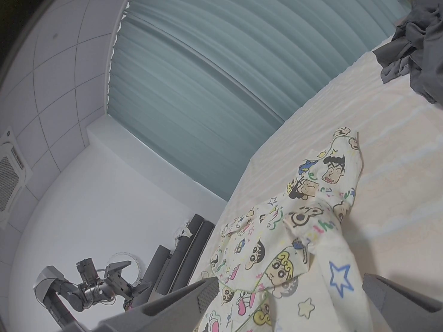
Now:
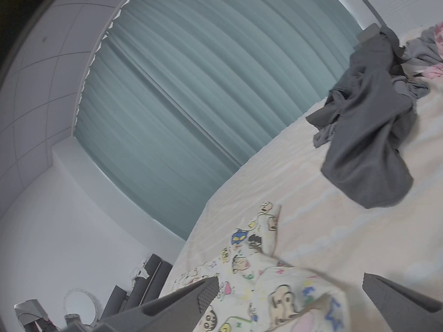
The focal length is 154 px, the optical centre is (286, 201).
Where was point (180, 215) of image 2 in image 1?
[221, 175]
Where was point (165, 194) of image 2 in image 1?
[207, 155]
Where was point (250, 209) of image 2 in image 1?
[315, 145]
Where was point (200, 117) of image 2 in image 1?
[240, 75]
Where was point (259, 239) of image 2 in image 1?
[340, 159]
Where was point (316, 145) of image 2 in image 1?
[385, 81]
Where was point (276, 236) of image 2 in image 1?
[361, 155]
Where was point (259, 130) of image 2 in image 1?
[303, 84]
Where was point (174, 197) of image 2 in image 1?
[215, 158]
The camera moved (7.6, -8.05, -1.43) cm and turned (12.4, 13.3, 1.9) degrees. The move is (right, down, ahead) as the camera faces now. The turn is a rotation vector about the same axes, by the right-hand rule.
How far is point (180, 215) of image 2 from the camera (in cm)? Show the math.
Same point in image 1: (221, 175)
Lens distortion: too large to triangulate
Estimated depth ≈ 189.6 cm
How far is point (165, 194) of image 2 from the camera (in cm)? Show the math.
Same point in image 1: (207, 155)
Lens distortion: too large to triangulate
Estimated depth ≈ 167.9 cm
